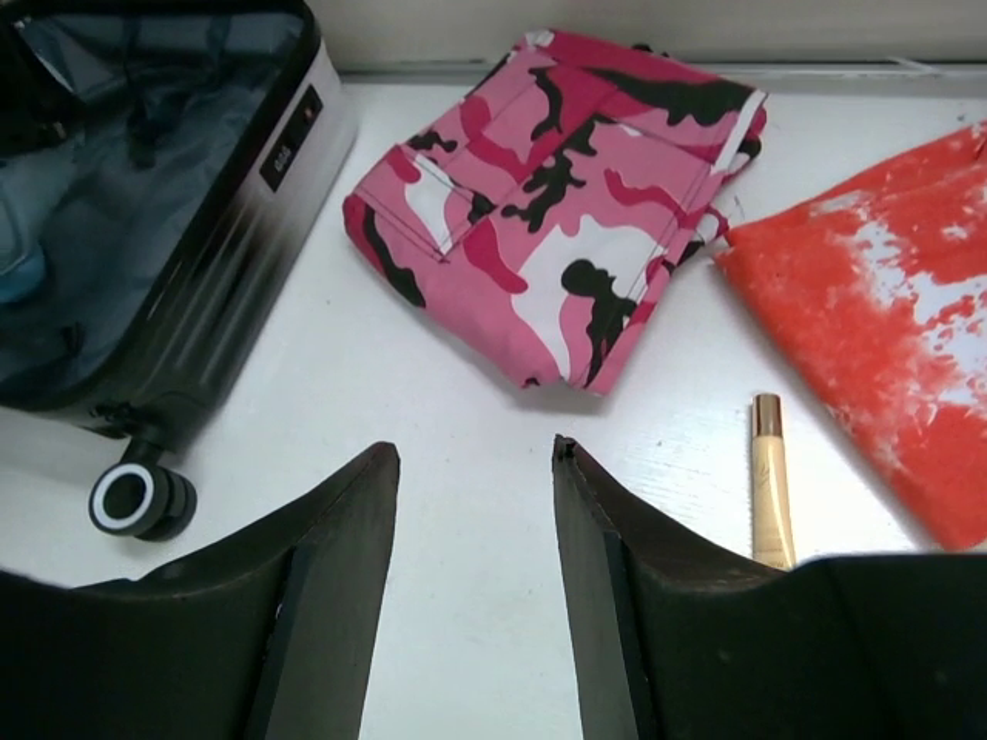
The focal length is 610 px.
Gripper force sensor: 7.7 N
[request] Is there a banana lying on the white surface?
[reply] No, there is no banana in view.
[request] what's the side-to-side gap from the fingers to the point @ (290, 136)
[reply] Probably 0.162 metres left.
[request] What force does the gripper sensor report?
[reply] The gripper force sensor reports 7.7 N.
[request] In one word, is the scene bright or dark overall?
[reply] Bright
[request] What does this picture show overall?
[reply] A two-fingered black gripper hovers over a white surface holding an open suitcase-like container, folded pink camouflage fabric, a red and white cloth and a slim beige tube.
